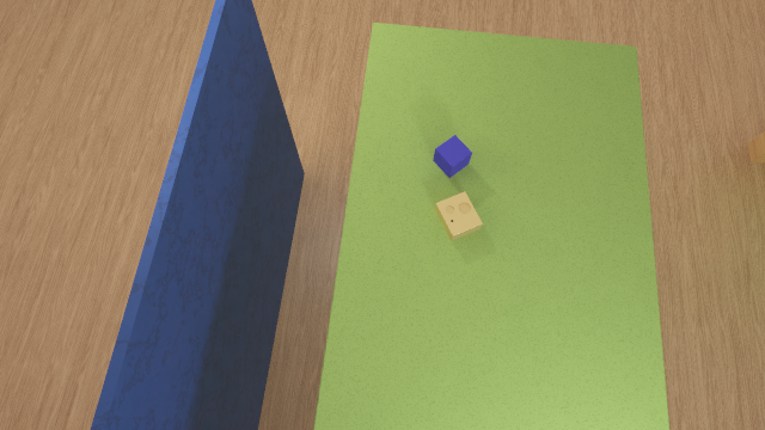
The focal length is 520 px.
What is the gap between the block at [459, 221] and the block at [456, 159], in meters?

0.05 metres

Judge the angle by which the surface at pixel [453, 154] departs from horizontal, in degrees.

1 deg

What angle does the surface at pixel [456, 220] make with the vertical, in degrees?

88 deg

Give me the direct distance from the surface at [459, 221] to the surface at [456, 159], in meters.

0.13 metres

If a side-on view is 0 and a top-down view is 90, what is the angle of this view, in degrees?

69 deg

